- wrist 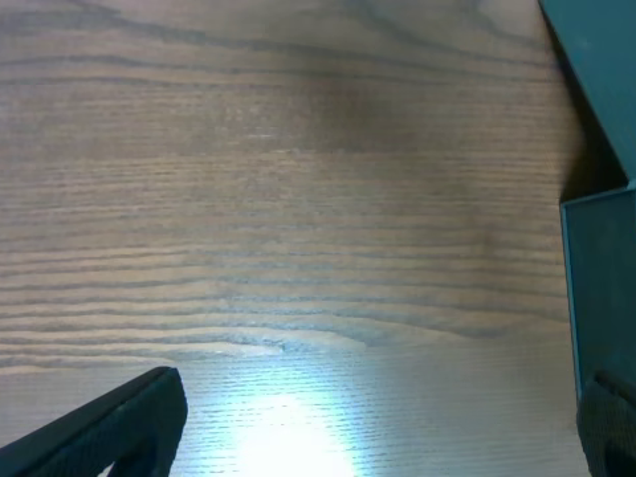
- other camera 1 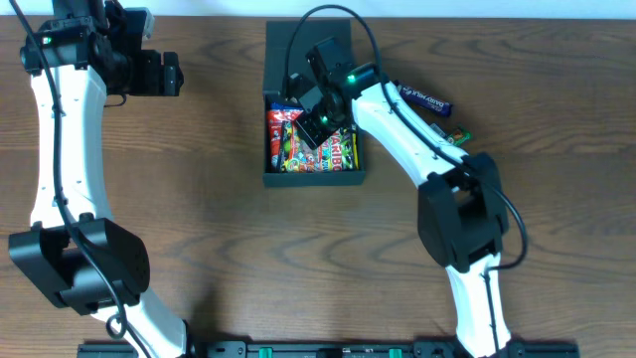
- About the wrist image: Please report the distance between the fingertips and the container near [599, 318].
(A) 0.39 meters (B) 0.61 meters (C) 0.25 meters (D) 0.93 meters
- (C)
